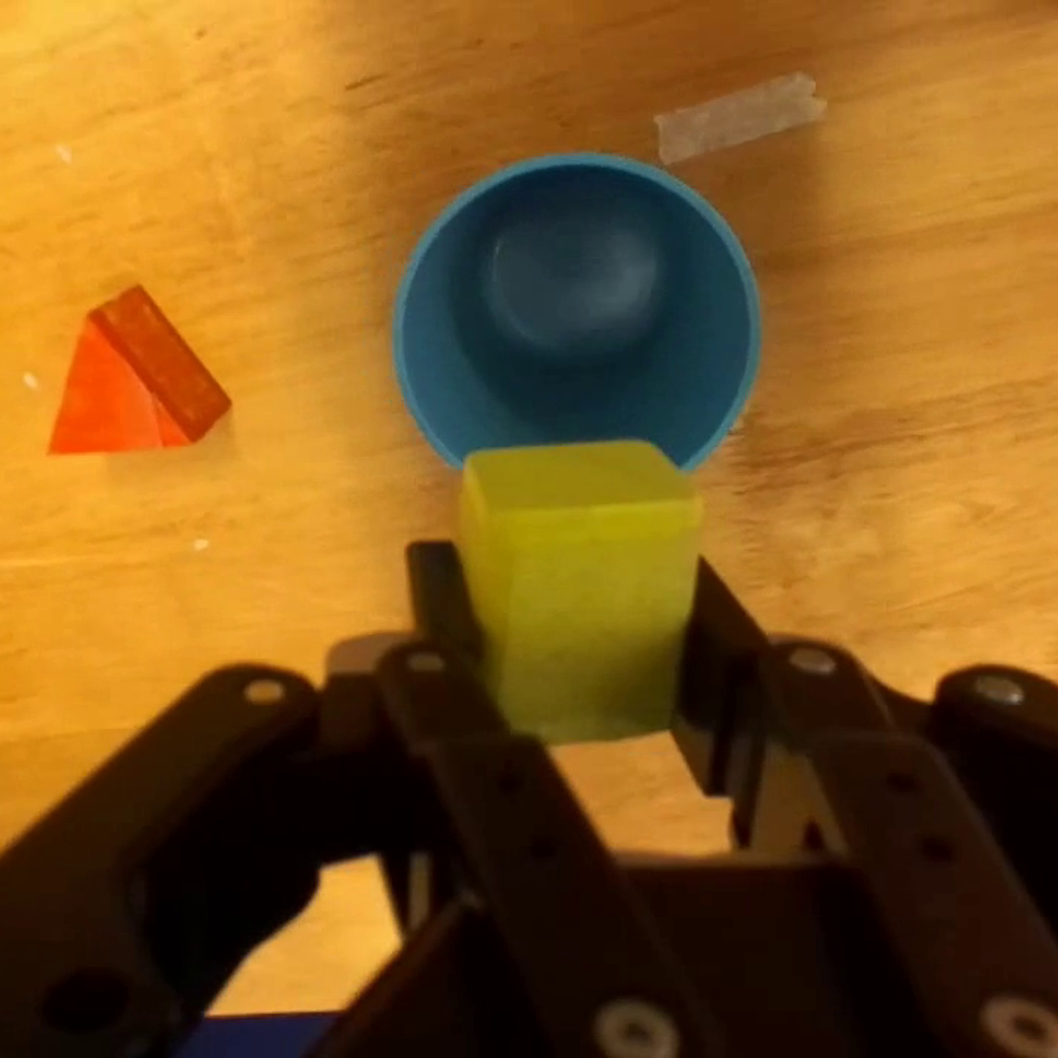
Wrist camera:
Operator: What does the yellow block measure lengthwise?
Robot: Somewhere around 4.1 centimetres.
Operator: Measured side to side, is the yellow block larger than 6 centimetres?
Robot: No
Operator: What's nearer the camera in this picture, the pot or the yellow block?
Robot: It looks like the yellow block is nearer.
